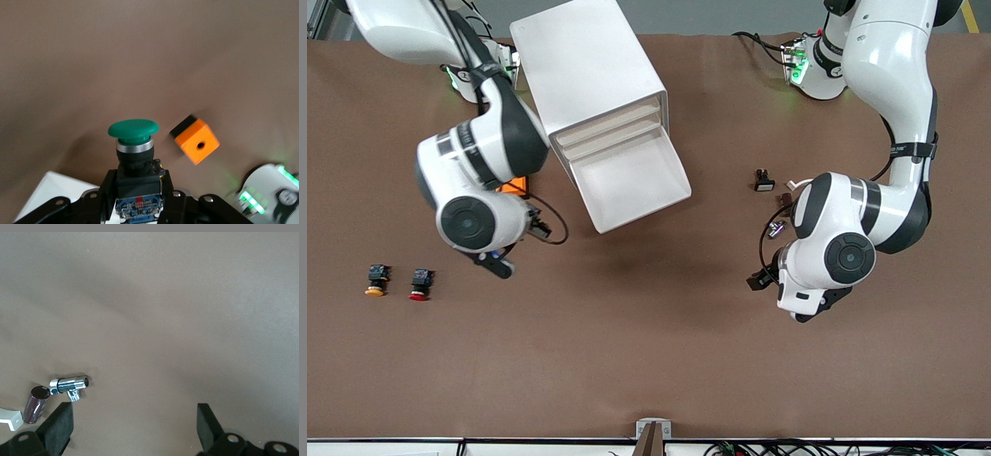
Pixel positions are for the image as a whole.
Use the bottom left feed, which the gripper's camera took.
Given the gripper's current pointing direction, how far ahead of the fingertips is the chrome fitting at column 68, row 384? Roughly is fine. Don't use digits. one hundred sixty millimetres
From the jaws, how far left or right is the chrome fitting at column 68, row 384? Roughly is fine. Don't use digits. left: one hundred thirteen millimetres
